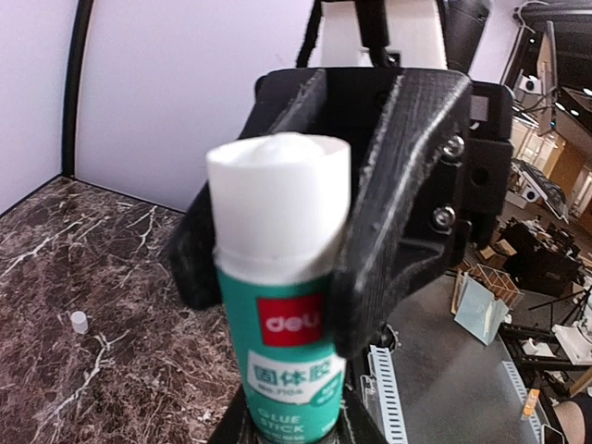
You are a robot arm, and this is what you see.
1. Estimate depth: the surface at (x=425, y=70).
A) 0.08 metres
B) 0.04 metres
A) 0.08 metres
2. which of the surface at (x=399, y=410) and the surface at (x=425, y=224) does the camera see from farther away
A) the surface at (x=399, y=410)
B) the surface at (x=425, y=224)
A) the surface at (x=399, y=410)
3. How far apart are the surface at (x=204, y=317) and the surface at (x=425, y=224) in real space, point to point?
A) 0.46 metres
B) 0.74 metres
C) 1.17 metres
A) 0.46 metres
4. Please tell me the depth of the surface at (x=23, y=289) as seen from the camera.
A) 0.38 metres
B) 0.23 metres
A) 0.38 metres
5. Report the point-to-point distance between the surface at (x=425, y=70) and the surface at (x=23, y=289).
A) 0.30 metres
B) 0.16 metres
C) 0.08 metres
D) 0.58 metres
D) 0.58 metres
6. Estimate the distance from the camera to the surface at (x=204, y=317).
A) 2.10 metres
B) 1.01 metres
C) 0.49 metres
C) 0.49 metres
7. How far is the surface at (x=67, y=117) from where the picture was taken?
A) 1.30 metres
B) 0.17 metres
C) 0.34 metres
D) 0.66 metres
D) 0.66 metres
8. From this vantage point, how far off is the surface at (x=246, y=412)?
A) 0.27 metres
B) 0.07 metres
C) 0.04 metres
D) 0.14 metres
B) 0.07 metres
